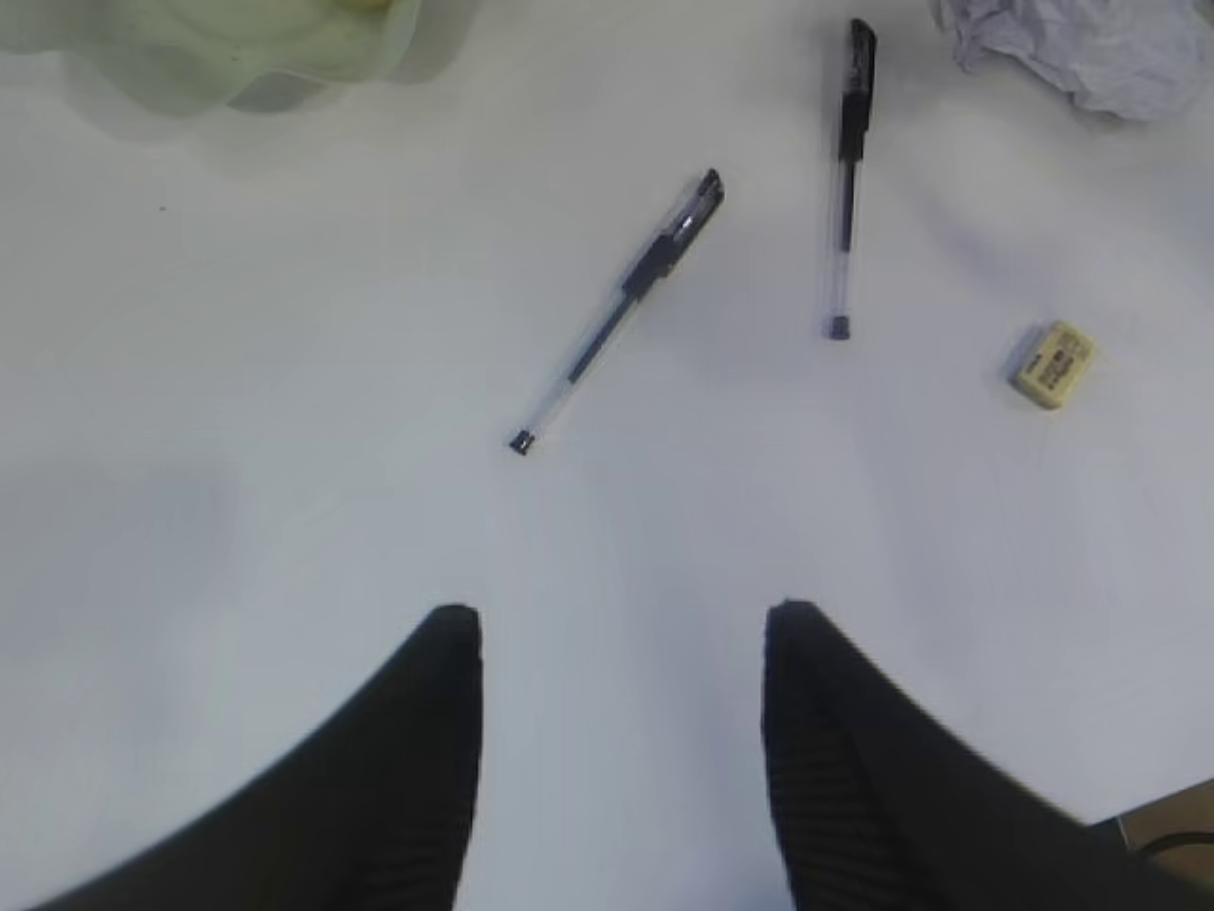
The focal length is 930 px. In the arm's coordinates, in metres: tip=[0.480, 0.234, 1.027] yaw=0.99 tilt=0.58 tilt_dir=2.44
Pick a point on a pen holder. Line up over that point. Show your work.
Pen holder: at (183, 57)
Spot straight below the gripper: (564, 633)
Offset right in the image ≈ -0.167 m
Offset up in the image ≈ 0.242 m
Image right, in the arm's axes = (cos(yaw), sin(yaw)) = (cos(0.99), sin(0.99)) = (0.549, 0.836)
Image up, in the arm's axes = (-sin(yaw), cos(yaw)) = (-0.836, 0.549)
Move = offset right · image right + offset up · image up = -0.167 · (0.549, 0.836) + 0.242 · (-0.836, 0.549) = (-0.294, -0.007) m
Target = tip + move = (0.480, 0.234) + (-0.294, -0.007) = (0.186, 0.227) m
Distance to move = √((-0.294)² + (-0.007)²) = 0.294 m
Lined up before moving (within 0.02 m)? 0.294 ≥ 0.02, so no
